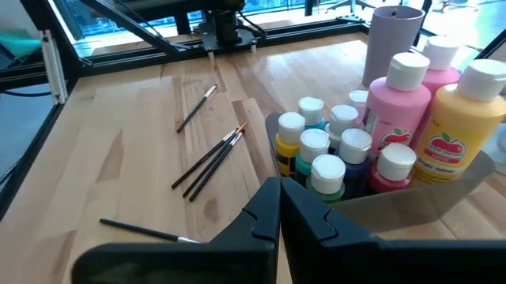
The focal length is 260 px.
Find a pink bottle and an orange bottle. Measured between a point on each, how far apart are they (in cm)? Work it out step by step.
Pink bottle: at (403, 102), depth ≈ 21.4 cm
Orange bottle: at (466, 118), depth ≈ 19.9 cm
Difference across the image ≈ 4.4 cm
Depth difference = 21.4 - 19.9 = 1.5 cm
Total distance = sqrt(difference across the image^2 + depth difference^2) = sqrt(4.4^2 + 1.5^2) = 4.6 cm
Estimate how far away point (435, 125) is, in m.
0.221
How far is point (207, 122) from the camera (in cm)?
43.6
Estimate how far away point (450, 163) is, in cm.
22.7
